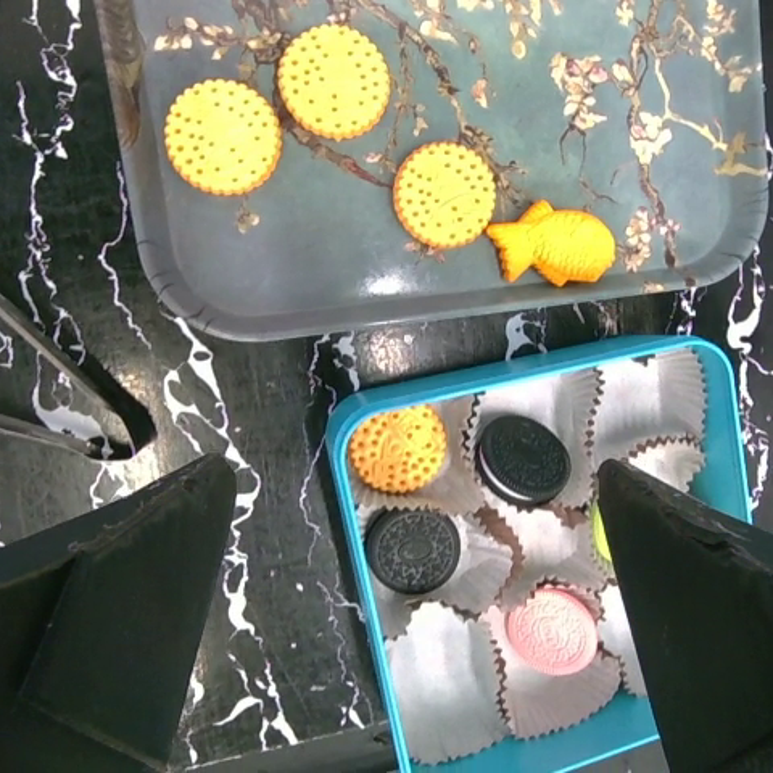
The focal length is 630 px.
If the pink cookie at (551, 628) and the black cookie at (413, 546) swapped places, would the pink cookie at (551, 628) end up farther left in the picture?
yes

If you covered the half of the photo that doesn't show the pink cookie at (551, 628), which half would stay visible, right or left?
right

